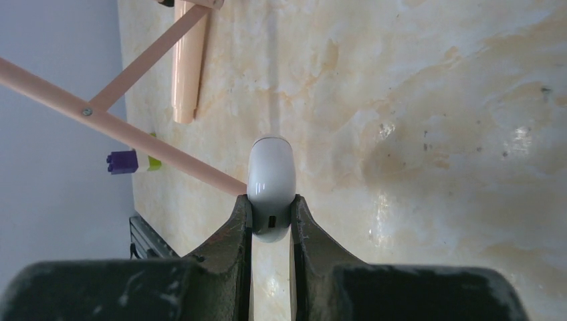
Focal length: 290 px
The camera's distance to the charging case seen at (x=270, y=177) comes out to thirteen centimetres.
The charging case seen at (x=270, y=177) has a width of two centimetres.
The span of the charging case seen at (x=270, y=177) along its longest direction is five centimetres.
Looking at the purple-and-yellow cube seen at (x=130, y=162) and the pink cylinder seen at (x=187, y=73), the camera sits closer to the pink cylinder.
